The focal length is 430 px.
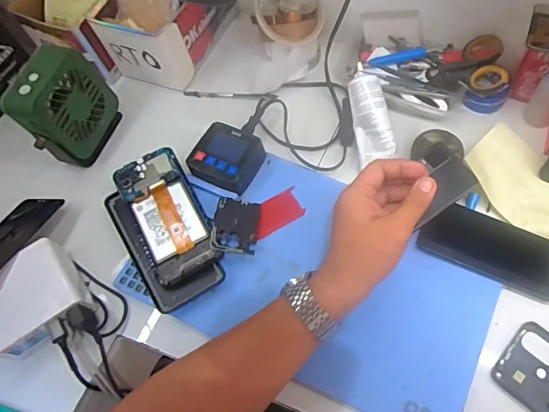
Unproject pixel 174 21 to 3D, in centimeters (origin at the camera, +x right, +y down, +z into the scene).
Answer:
(-11.3, -21.8, 55.0)

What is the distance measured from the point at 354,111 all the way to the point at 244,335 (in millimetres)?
291

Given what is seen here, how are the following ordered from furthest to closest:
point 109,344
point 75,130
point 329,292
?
point 75,130 > point 109,344 > point 329,292

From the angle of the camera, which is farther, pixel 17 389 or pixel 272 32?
pixel 272 32

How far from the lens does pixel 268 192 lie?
0.521 metres

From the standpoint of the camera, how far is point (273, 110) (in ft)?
1.843

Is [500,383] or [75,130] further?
[75,130]

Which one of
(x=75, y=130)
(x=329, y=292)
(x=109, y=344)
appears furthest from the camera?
(x=75, y=130)

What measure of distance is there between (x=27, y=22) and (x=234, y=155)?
0.310 m

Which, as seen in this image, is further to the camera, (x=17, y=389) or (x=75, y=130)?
(x=75, y=130)

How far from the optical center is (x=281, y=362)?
0.374 m

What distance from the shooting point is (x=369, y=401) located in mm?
399

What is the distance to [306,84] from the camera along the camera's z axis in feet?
1.915

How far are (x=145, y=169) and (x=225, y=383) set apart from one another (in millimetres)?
267

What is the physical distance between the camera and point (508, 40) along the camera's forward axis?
505 mm

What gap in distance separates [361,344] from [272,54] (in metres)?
0.390

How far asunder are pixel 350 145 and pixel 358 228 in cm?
19.3

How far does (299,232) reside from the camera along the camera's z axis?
489mm

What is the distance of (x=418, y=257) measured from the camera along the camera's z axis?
17.86 inches

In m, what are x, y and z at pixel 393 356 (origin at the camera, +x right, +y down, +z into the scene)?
(0.120, 0.151, 0.411)

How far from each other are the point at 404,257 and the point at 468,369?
0.131 m

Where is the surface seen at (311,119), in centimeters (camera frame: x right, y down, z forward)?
(5.0, -11.0, 55.5)

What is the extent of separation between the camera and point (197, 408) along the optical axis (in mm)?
367
